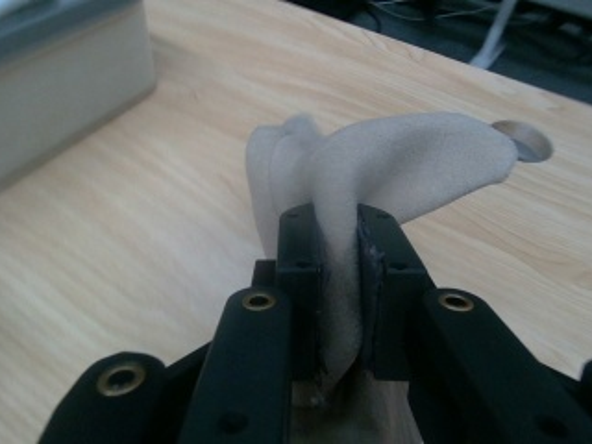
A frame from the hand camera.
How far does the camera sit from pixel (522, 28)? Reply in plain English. Depth: 168.9 cm.
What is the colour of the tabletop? Light wood brown
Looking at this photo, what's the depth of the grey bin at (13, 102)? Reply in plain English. 23.3 cm or so.
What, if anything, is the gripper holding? The gripper is holding a piece of grey cloth.
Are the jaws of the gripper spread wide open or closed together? Closed together
